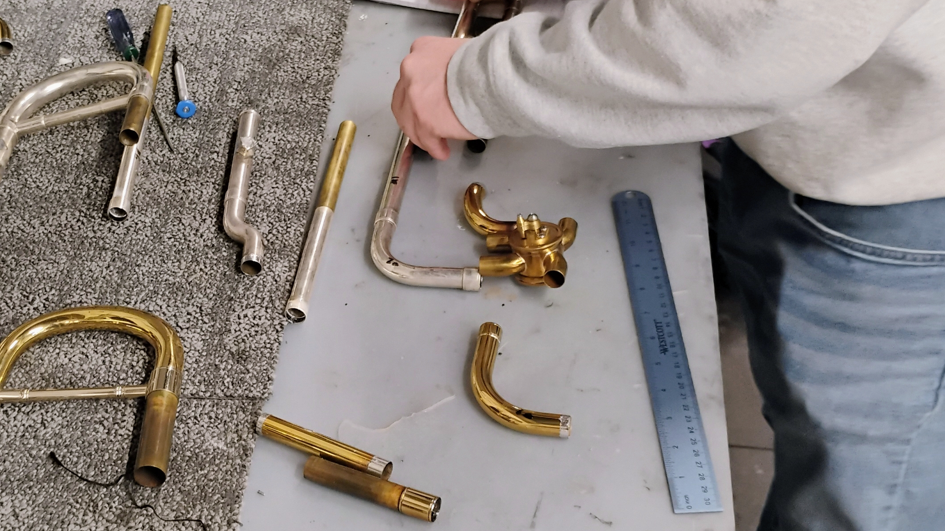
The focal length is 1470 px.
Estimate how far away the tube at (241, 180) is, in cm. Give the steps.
Endpoints: (241, 111), (247, 275)
True span ≈ 13.1 cm
Apparent span = √((247 - 241)² + (275 - 111)²) = 164 px
Distance from the camera = focal length · true span / apparent span = 1470 · 13.1 / 164 = 117.4 cm
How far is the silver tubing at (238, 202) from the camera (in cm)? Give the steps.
Endpoints: (241, 111), (244, 274)
True span ≈ 13.0 cm
Apparent span = √((244 - 241)² + (274 - 111)²) = 163 px
Distance from the camera = focal length · true span / apparent span = 1470 · 13.0 / 163 = 117.2 cm
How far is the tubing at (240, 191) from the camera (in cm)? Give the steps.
Endpoints: (241, 111), (244, 274)
True span ≈ 13.0 cm
Apparent span = √((244 - 241)² + (274 - 111)²) = 163 px
Distance from the camera = focal length · true span / apparent span = 1470 · 13.0 / 163 = 117.2 cm
